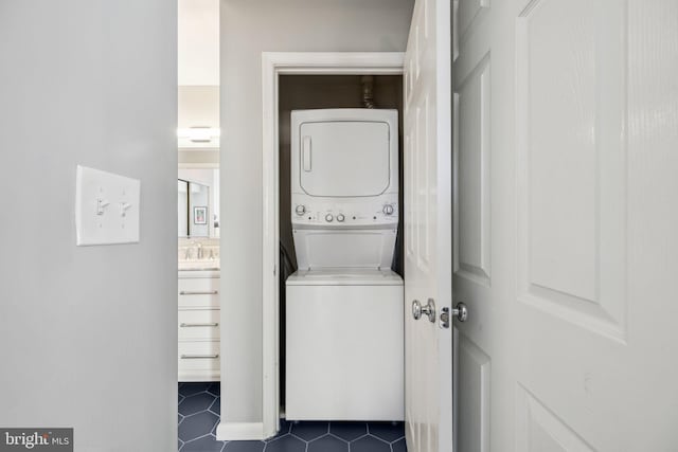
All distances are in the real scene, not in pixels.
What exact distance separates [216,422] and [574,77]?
7.86 ft

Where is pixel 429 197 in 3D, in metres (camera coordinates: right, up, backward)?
(0.27, 0.08, -1.02)

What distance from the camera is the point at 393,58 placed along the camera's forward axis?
1.89 meters

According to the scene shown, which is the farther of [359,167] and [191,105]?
[191,105]

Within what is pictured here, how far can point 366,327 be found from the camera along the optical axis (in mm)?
1975

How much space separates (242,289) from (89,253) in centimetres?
147

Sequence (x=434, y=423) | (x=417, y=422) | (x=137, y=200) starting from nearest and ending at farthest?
(x=137, y=200), (x=434, y=423), (x=417, y=422)

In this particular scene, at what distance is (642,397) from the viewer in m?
0.45

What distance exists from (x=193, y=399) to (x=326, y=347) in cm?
117

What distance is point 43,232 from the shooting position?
46 cm

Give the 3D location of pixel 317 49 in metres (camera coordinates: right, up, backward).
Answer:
(-0.12, 1.00, -1.94)

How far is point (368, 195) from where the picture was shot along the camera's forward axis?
2.23m

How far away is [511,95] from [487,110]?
125 mm

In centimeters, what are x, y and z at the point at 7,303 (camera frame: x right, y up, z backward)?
(-41, -9, -42)

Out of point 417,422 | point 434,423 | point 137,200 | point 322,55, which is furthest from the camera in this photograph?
point 322,55

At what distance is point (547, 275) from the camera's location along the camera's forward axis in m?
0.66

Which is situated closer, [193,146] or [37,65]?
[37,65]

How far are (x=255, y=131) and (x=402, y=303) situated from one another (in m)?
1.31

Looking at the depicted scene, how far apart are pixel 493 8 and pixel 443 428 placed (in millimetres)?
1095

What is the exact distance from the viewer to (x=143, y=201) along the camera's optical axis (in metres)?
0.72

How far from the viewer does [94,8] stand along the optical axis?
563mm

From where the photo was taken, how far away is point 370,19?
194 centimetres

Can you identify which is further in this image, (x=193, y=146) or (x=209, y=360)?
(x=193, y=146)
